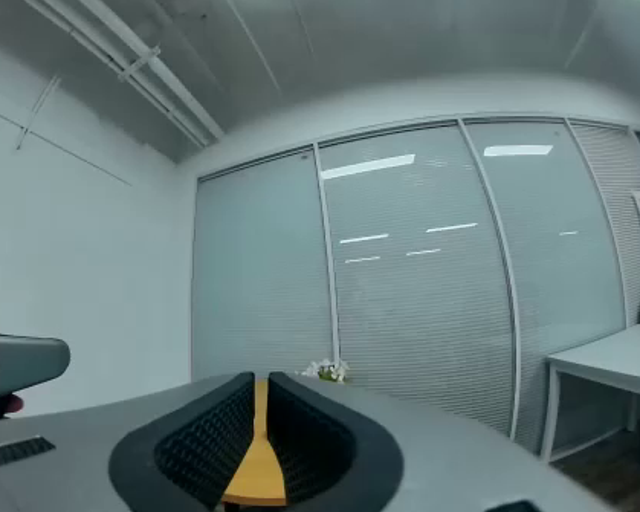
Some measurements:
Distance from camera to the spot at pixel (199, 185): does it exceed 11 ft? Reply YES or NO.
NO
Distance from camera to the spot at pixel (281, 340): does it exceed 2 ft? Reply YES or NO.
YES
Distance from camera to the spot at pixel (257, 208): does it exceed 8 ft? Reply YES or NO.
NO
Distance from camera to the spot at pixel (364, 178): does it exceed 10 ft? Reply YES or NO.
NO
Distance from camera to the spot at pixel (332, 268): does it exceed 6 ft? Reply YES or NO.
NO
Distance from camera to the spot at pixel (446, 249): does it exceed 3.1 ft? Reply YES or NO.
YES
